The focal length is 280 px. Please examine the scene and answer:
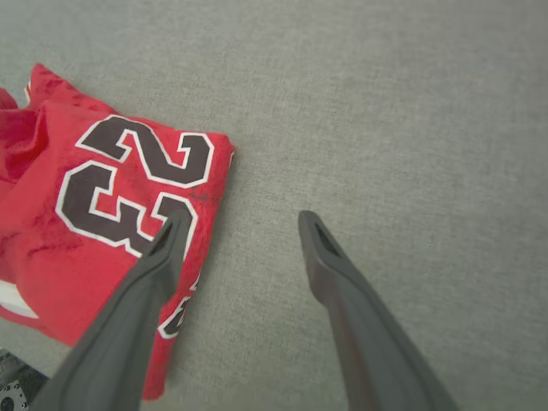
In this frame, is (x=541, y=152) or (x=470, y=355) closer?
(x=470, y=355)

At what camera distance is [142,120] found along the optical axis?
203 mm

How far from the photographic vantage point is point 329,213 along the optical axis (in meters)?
0.18

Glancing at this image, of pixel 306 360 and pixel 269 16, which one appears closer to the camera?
pixel 306 360

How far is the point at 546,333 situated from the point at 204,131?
0.766 ft

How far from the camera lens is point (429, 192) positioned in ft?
0.58

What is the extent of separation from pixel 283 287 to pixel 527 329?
0.424 feet

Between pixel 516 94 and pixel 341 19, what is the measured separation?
13.7 cm

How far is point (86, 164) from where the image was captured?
152 millimetres

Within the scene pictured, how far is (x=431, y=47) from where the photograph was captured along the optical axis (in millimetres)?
215

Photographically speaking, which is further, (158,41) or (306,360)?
(158,41)

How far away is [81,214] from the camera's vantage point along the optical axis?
0.15 meters

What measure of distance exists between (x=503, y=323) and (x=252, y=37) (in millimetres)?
256

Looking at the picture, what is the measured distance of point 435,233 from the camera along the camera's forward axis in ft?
0.56

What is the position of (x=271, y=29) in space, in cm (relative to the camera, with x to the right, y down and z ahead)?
(-0.2, -14.7, 23.2)

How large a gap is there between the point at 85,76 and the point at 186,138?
149 mm

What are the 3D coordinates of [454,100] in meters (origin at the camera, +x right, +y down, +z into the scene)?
(0.120, -0.070, 0.198)

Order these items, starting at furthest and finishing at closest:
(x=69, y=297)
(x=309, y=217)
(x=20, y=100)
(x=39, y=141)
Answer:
(x=20, y=100)
(x=39, y=141)
(x=69, y=297)
(x=309, y=217)

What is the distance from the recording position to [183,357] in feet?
0.55

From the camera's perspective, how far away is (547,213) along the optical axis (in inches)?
6.76

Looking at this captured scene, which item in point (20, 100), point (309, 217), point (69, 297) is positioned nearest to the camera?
point (309, 217)

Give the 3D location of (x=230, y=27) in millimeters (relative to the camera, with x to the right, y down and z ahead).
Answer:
(-38, -155, 237)

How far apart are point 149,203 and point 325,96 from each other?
14.1cm
